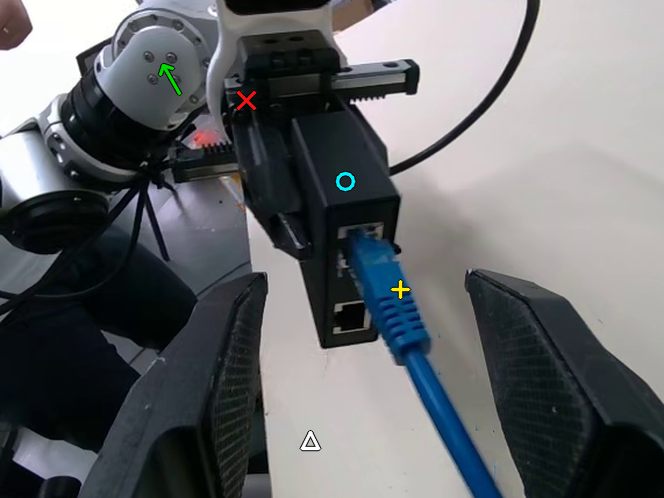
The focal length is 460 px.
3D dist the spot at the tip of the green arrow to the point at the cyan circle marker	16.0 cm
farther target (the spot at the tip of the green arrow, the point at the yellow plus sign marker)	The spot at the tip of the green arrow
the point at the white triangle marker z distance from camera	21.8 cm
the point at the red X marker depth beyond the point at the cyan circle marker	3.9 cm
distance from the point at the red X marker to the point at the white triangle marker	15.7 cm
